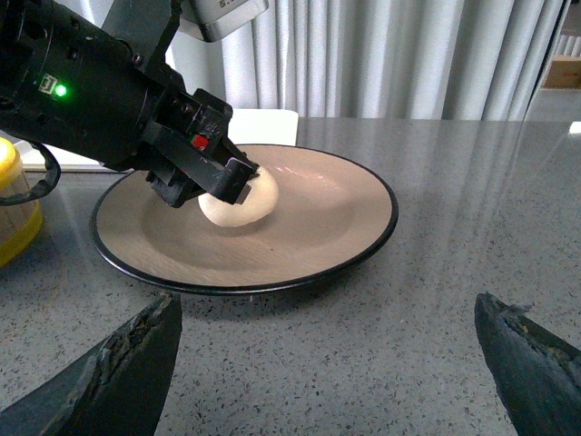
**Question:** How far is the fingertip position from the plate located at (333, 217)?
**Answer:** The plate located at (333, 217) is 20.5 centimetres away.

